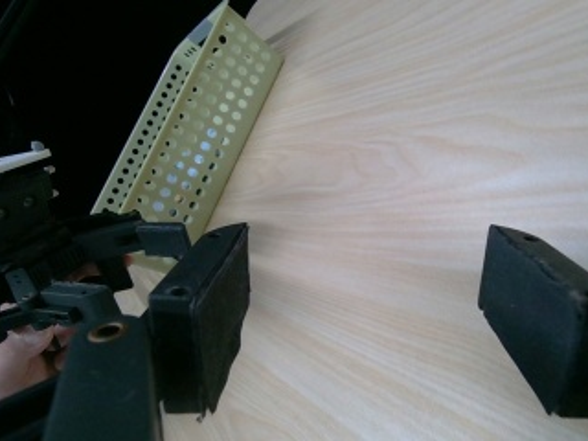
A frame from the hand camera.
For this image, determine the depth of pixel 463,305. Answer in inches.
6.1 inches
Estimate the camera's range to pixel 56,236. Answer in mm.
277 millimeters
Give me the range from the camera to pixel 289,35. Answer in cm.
47.7 centimeters
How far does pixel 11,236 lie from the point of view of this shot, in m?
0.261 meters
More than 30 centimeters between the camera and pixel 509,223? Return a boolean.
False
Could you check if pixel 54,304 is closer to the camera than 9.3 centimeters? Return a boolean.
False
